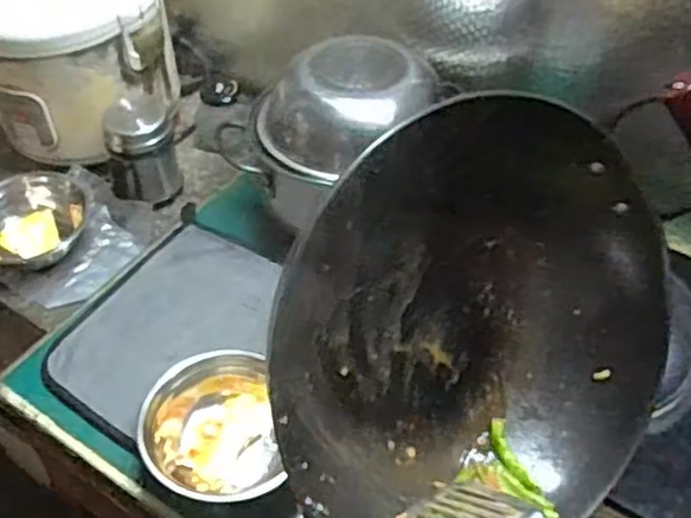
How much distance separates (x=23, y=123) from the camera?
1.010 m

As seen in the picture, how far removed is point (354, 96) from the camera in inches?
33.09

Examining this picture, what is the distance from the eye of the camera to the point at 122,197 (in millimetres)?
982

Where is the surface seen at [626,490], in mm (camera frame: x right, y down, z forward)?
(230, 197, 656)

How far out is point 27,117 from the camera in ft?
3.274

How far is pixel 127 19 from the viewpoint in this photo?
0.947 metres

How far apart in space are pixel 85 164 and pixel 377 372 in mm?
641

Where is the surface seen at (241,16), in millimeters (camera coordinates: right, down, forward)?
(-166, -358, 1166)

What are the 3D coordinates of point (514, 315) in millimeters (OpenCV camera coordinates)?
(138, 52, 667)

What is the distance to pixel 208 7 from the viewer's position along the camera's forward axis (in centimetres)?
118.6

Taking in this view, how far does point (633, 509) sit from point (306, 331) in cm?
31.4

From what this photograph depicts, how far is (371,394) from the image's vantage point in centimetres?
61.2

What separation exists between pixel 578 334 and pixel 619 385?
53 millimetres

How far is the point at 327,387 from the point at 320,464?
60 mm

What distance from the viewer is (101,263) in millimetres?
969

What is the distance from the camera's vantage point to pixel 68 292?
92.5 cm

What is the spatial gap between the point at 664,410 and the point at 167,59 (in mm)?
772
